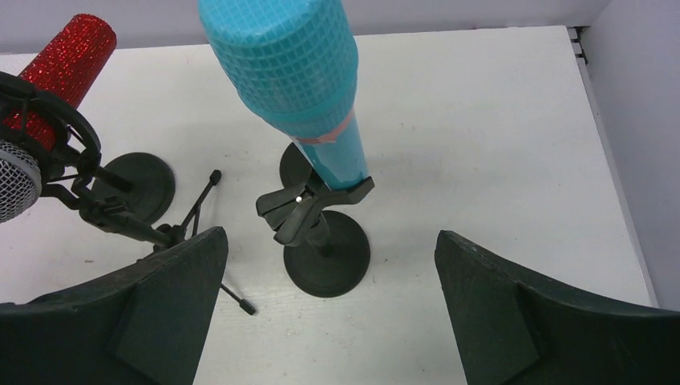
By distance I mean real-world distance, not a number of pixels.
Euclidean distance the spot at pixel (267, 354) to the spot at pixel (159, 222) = 22.9 cm
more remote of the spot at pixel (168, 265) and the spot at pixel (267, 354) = the spot at pixel (267, 354)
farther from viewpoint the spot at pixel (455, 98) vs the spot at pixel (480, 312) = the spot at pixel (455, 98)
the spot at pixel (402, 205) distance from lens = 46.6 cm
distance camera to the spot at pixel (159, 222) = 47.5 cm
